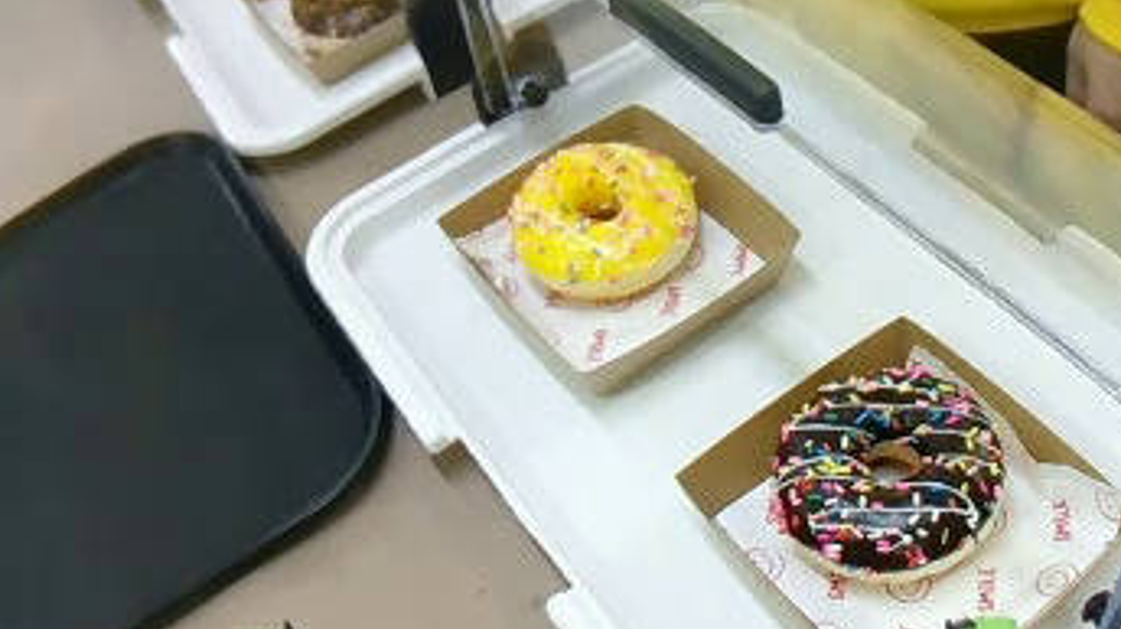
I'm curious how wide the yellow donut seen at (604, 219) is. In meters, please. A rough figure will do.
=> around 0.09 meters
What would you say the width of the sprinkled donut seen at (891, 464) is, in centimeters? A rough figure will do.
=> around 9 centimeters
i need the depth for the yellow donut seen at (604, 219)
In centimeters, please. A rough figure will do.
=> around 59 centimeters
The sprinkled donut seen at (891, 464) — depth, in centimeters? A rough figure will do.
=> around 46 centimeters
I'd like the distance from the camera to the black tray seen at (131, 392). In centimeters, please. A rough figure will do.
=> around 59 centimeters
